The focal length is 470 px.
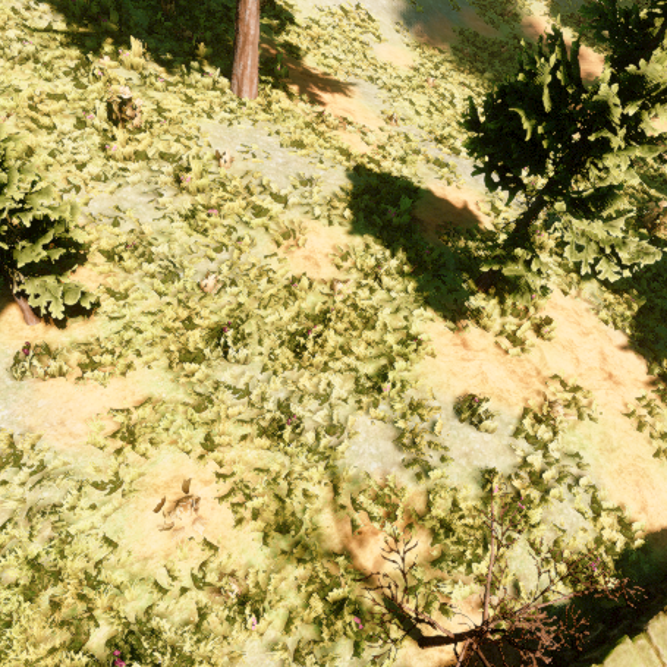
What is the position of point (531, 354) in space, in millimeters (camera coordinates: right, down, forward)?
(3659, 387, 8303)

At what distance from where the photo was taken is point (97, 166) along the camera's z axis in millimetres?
9455

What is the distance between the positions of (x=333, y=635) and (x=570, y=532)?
3616 millimetres

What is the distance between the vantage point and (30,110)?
9.62 meters

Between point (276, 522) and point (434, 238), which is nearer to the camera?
point (276, 522)

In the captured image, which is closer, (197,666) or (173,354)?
(197,666)

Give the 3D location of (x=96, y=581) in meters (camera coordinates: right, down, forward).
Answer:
(-2.65, 2.81, 5.46)

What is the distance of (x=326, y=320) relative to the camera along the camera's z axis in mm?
8000

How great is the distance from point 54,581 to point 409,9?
20.8 m

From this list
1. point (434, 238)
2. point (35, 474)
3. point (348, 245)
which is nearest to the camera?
point (35, 474)

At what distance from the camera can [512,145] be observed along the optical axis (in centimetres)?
629

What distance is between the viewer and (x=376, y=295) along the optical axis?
856 cm

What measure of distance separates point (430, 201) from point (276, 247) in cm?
392

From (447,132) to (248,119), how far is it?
19.3ft

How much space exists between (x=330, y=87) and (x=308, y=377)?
9.69 m

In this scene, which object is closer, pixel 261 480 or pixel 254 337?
pixel 261 480

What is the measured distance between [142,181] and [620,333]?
32.6 ft

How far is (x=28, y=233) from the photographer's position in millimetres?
6592

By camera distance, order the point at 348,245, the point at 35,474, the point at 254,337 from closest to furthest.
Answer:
the point at 35,474, the point at 254,337, the point at 348,245

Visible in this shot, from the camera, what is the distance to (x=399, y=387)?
290 inches

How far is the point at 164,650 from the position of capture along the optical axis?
16.8 ft

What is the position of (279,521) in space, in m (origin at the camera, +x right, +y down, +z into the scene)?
(-0.69, 2.49, 6.19)

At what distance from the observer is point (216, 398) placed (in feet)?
23.1
